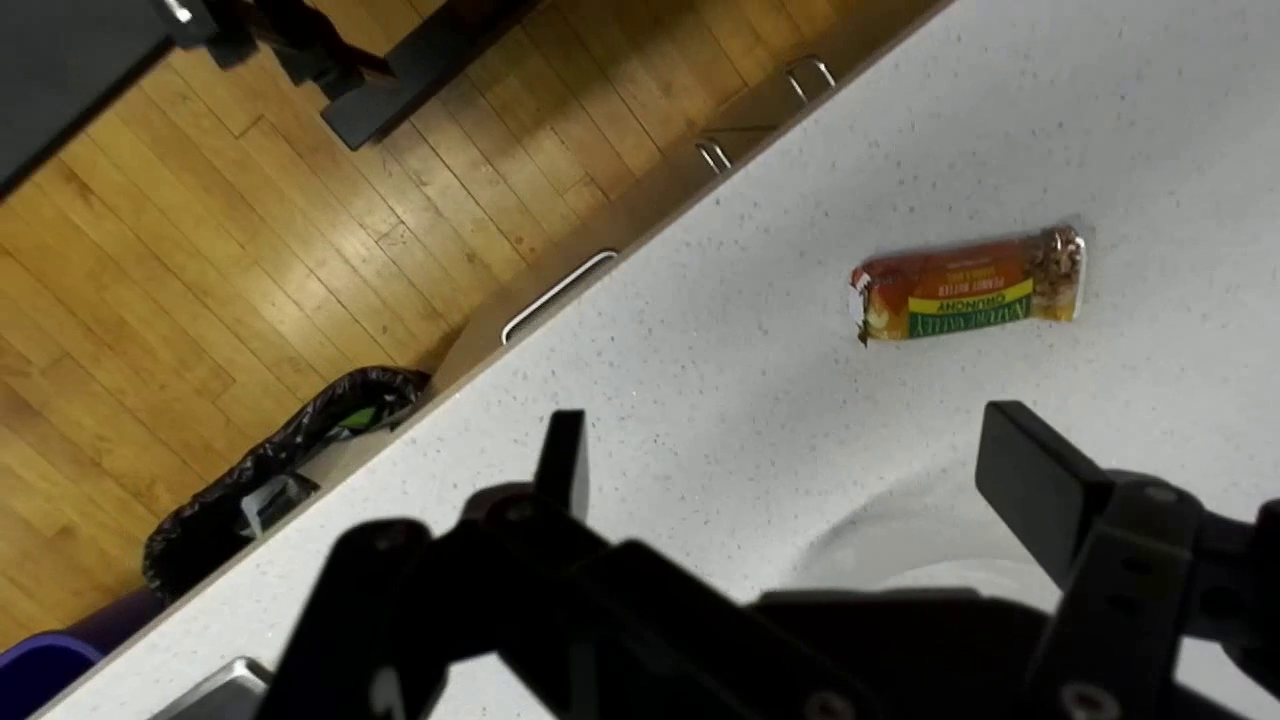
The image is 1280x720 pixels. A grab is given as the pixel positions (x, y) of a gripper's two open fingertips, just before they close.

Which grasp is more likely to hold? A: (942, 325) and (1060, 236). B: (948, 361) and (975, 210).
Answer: B

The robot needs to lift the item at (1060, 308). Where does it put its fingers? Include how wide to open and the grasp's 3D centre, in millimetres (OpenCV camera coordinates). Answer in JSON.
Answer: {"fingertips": [[960, 344], [962, 229]], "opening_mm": 64, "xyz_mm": [173, -39, 402]}

